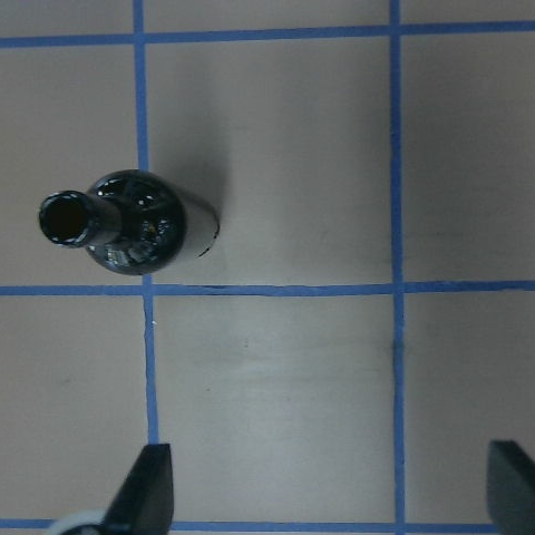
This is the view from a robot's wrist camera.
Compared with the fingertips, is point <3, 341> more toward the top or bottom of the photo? top
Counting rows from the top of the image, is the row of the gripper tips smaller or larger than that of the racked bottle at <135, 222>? larger
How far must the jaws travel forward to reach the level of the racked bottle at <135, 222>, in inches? 6.2 in
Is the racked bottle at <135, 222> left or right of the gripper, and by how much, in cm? 10.3 cm to the left
